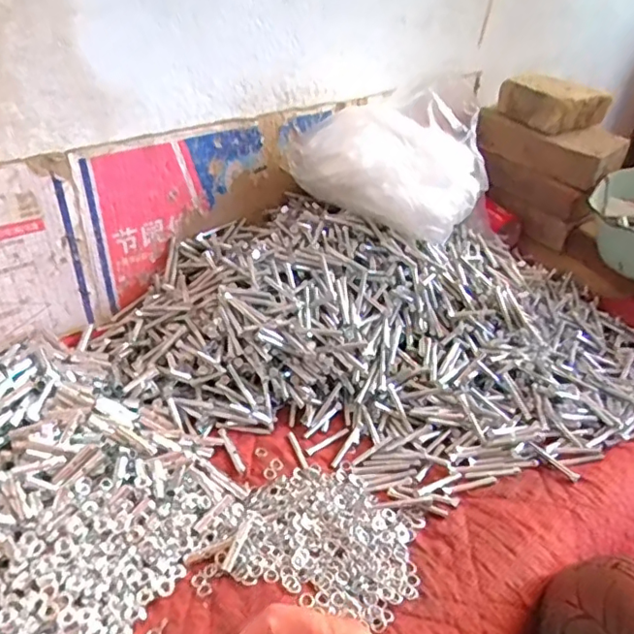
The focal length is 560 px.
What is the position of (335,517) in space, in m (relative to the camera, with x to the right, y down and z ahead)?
(0.017, 0.180, 0.504)

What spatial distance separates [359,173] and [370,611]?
448 mm

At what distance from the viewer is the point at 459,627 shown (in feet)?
1.414

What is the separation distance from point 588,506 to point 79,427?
0.487 metres

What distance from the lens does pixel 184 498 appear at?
20.00 inches

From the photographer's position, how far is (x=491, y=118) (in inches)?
34.42

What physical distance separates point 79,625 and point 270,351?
30.1 cm

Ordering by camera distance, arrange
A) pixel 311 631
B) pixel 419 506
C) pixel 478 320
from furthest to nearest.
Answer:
pixel 478 320
pixel 419 506
pixel 311 631

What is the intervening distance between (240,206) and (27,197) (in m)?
0.253

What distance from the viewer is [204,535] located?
48.4 centimetres

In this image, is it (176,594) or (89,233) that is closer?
(176,594)

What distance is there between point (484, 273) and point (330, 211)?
0.213 metres

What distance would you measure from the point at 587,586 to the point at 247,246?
47.9 cm

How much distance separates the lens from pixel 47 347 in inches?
23.50

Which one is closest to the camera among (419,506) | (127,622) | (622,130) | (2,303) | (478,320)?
(127,622)

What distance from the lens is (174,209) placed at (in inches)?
26.18

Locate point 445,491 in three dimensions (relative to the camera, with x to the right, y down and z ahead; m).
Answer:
(0.123, 0.167, 0.537)

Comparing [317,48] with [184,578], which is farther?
[317,48]

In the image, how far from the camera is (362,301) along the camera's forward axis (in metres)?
0.643

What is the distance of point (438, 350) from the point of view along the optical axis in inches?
25.11

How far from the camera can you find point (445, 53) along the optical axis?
824 millimetres

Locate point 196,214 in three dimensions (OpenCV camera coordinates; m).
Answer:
(-0.148, -0.125, 0.686)

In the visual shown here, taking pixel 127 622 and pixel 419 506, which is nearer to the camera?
pixel 127 622
